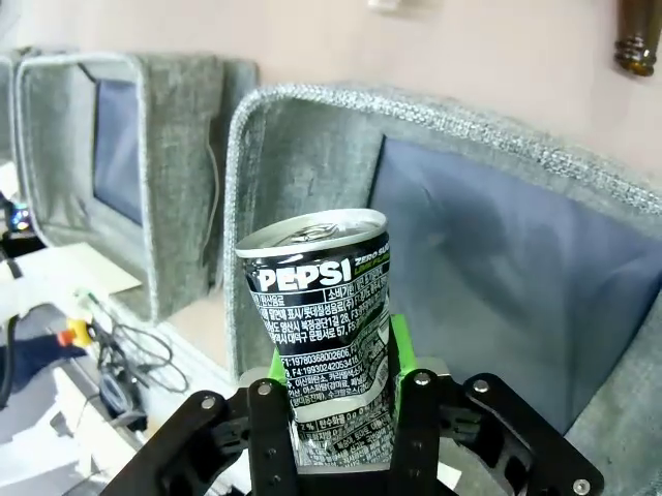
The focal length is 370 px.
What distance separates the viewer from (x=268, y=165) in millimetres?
198

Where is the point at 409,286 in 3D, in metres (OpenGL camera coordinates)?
(0.054, -0.022, -0.259)

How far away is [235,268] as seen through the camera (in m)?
0.206

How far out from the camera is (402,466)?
0.075 metres

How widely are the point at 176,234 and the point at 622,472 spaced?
1.186ft

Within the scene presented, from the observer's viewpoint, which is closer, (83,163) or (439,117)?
(439,117)

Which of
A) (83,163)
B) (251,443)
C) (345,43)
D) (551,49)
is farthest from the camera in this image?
(83,163)

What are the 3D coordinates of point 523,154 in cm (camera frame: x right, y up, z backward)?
(6.4, 3.4, -11.1)

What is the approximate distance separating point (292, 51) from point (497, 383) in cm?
26.1

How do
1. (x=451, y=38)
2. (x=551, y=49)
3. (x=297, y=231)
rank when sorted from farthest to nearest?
(x=451, y=38), (x=551, y=49), (x=297, y=231)

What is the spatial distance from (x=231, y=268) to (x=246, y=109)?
88 millimetres

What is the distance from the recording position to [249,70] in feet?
0.882

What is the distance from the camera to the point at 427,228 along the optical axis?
0.789 feet

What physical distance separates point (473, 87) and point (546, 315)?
6.07 inches

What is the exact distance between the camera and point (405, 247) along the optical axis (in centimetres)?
25.1

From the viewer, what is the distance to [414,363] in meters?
0.111

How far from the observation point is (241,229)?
0.648 feet

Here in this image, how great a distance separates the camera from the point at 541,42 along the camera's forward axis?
0.587 ft

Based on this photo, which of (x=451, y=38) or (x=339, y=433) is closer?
(x=339, y=433)

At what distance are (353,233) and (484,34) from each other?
0.603 ft

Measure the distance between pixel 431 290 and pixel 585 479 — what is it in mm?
189

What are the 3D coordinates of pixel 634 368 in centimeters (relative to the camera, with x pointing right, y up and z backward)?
(20.0, -7.5, -18.2)
